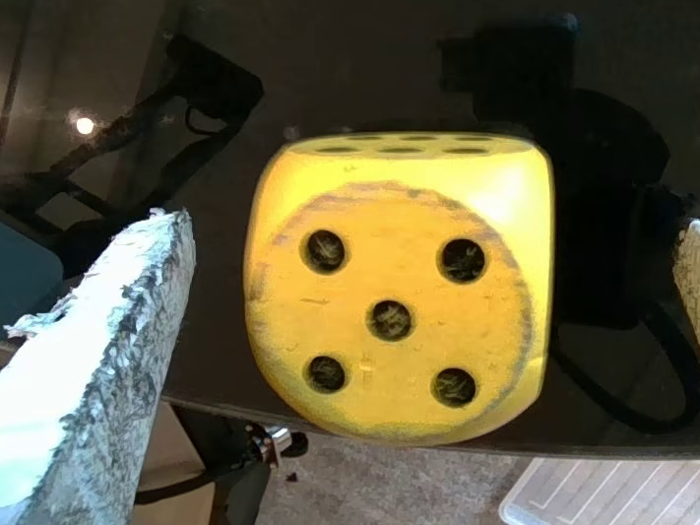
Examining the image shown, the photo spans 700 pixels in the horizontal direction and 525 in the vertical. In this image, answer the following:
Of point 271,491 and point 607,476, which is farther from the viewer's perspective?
point 271,491

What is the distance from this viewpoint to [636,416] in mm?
158

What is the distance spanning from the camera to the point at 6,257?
0.615ft

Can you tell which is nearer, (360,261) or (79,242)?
(360,261)

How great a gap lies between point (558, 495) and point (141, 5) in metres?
0.612

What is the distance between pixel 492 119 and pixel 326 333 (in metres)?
0.068

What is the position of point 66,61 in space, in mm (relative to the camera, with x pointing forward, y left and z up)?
(168, 74, 52)

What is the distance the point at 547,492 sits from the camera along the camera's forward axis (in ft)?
2.056

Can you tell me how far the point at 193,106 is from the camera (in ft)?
0.538

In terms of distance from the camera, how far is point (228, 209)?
6.64 inches

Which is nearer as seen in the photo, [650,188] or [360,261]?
[360,261]

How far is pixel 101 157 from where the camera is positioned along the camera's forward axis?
174 millimetres

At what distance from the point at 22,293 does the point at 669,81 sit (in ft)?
0.594

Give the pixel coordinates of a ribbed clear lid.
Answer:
(635, 516)

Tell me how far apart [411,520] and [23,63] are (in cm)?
61.8

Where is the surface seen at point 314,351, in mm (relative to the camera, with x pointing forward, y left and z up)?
(117, 7, -16)

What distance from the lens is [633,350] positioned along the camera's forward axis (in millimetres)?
154

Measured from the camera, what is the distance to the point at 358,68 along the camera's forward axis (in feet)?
0.498
